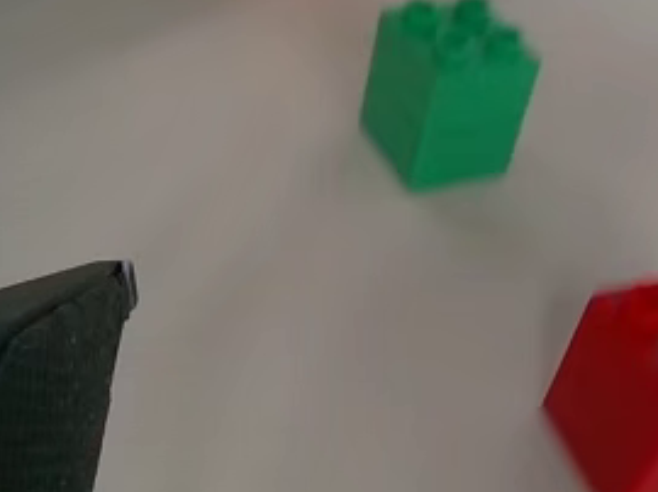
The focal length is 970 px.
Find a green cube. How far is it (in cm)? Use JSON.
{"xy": [449, 84], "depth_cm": 24.1}
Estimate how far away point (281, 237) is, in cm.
24.0
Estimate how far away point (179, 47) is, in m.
0.288
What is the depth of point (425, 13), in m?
0.253
